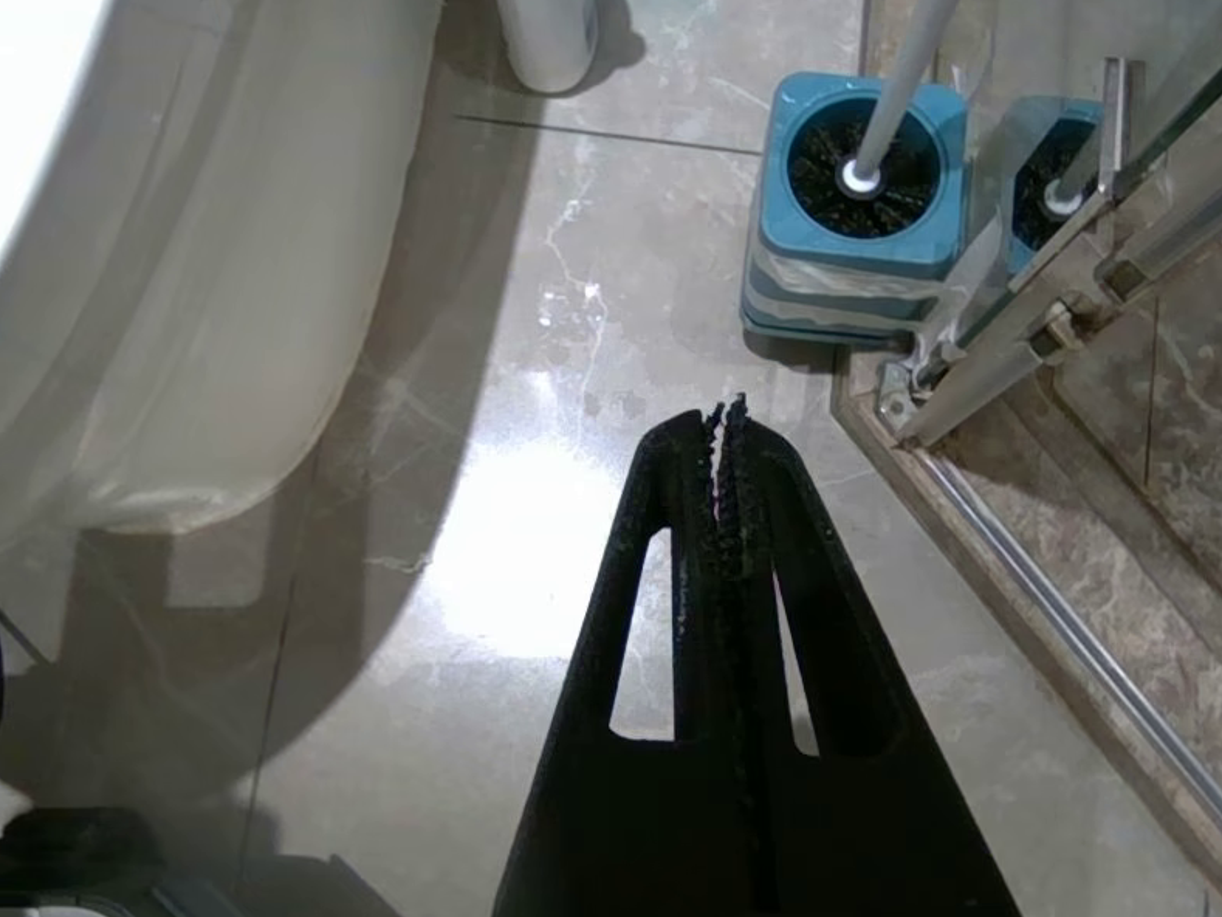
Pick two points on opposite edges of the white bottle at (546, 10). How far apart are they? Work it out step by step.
Physical size ≈ 5.8 cm
Endpoints: (501, 18), (593, 2)
Apparent size = √((593 − 501)² + (18 − 2)²) = 93 px
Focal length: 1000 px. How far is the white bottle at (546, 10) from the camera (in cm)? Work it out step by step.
Distance from the camera = focal length × physical size / apparent size = 1000 × 5.8 / 93 = 62.4 cm
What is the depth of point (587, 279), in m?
0.680
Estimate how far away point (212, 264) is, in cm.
44.9
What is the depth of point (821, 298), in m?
0.546
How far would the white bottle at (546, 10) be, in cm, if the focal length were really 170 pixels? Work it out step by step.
Distance from the camera = focal length × physical size / apparent size = 170 × 5.8 / 93 = 10.6 cm
